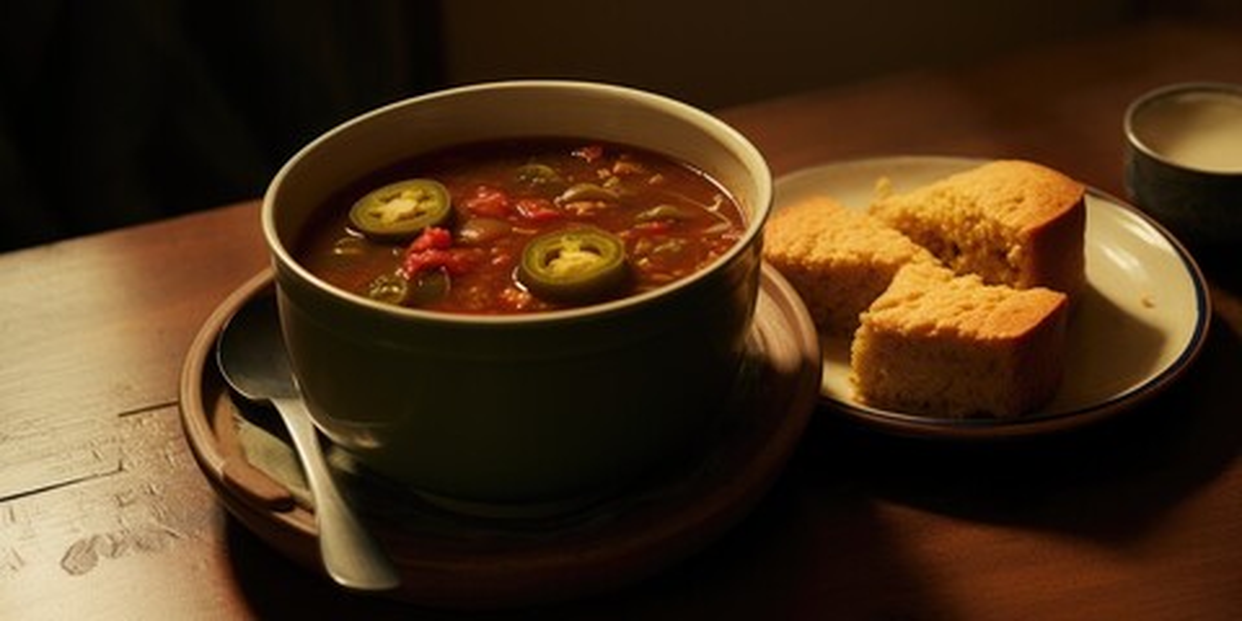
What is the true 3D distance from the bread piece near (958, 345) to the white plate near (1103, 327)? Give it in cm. 8.2
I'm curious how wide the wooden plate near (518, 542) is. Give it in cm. 16.3
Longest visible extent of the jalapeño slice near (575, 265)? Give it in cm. 3.2
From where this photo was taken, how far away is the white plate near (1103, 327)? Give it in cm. 72.0
